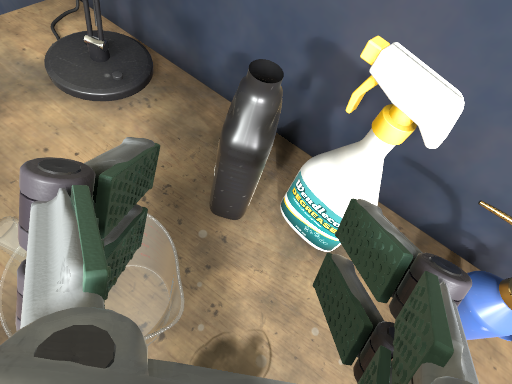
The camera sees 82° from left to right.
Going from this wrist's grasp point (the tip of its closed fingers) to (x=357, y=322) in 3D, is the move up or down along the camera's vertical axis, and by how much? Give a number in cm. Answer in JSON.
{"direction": "down", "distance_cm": 3.0}

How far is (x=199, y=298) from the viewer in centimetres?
36.4

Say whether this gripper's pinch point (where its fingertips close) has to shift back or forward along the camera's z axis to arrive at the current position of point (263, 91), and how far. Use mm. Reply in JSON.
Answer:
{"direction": "forward", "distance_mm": 151}

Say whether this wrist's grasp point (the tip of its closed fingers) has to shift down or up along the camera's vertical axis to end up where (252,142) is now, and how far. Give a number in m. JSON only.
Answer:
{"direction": "up", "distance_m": 0.066}

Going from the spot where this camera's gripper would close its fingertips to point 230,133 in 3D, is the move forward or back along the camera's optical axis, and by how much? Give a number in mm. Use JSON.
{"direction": "forward", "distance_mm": 164}

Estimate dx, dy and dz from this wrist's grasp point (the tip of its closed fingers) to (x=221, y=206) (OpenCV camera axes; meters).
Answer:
(-0.041, 0.002, 0.265)

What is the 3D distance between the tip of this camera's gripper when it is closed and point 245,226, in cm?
30.0

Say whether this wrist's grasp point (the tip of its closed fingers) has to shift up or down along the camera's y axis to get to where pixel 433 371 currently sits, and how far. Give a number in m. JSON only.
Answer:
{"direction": "down", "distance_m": 0.017}

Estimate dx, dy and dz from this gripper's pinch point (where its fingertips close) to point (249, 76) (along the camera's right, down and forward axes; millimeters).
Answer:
(-1, -125, 148)

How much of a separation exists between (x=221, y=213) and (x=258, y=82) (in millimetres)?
195

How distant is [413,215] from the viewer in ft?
1.594

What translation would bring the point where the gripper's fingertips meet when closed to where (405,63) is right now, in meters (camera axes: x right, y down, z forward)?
(0.119, -0.115, 0.098)

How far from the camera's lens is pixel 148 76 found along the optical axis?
0.518 m

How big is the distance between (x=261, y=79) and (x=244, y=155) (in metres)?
0.111

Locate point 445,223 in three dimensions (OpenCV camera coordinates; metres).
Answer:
(0.294, 0.049, 0.460)

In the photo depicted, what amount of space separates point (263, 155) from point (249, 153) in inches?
0.60

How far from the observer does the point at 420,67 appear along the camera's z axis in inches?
9.02

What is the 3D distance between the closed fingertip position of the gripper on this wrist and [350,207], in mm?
48

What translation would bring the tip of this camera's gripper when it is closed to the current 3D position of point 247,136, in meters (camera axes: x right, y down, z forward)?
(-0.003, -0.072, 0.163)

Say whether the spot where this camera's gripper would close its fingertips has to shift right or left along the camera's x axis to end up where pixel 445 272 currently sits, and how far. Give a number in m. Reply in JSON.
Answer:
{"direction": "right", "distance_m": 0.060}
